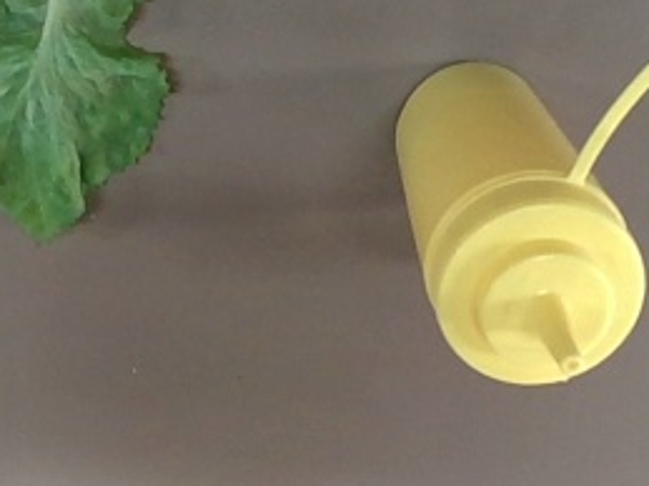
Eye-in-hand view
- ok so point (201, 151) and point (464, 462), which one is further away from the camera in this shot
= point (464, 462)
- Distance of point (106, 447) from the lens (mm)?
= 511
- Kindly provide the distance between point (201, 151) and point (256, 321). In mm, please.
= 91
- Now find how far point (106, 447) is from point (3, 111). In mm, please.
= 191
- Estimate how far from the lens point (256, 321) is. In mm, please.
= 482
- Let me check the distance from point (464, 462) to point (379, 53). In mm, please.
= 223
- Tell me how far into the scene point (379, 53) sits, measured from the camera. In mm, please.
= 430
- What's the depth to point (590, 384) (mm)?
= 499
